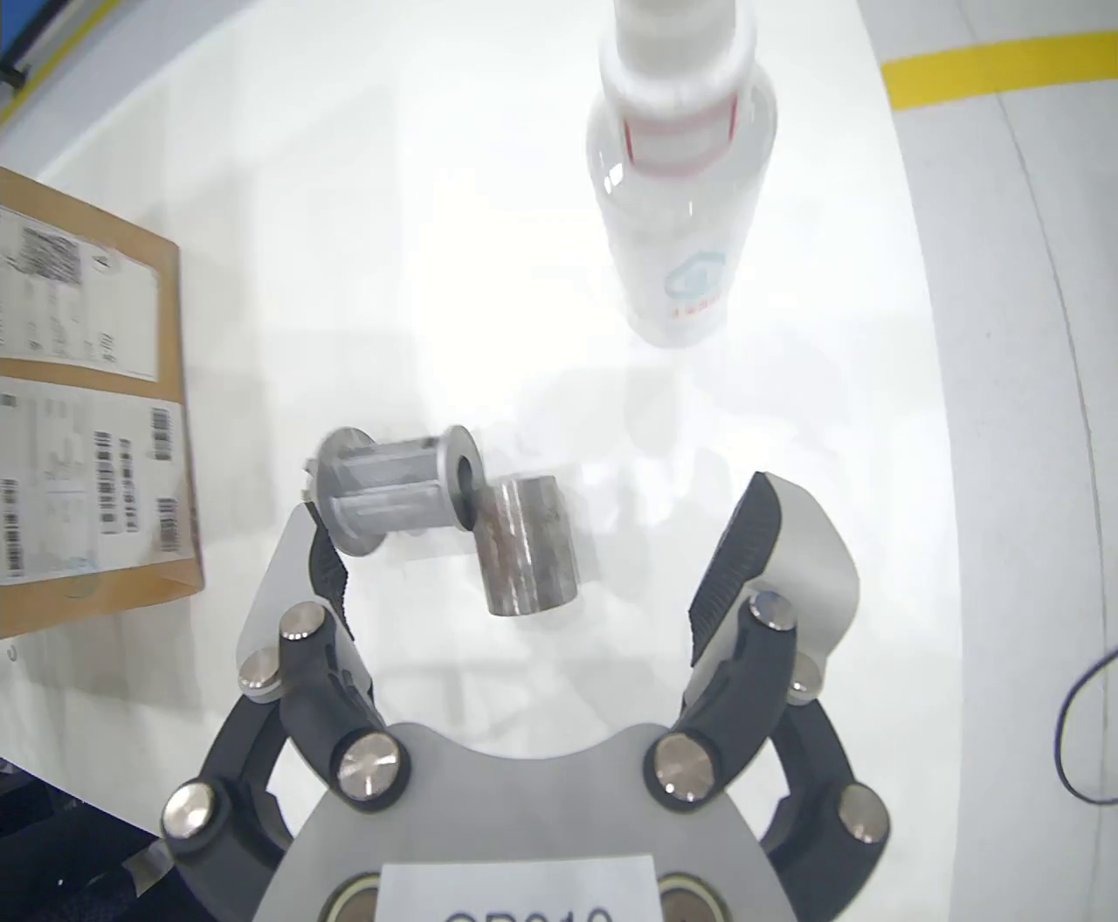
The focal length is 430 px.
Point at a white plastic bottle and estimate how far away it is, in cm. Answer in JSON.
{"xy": [681, 192], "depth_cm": 8.2}
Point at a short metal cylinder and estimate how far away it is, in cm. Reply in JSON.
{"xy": [528, 550], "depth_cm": 17.0}
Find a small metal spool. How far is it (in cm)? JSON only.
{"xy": [393, 492], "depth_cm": 16.9}
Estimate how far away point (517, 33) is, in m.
0.20
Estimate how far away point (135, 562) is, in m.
0.24
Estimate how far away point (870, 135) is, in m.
0.15
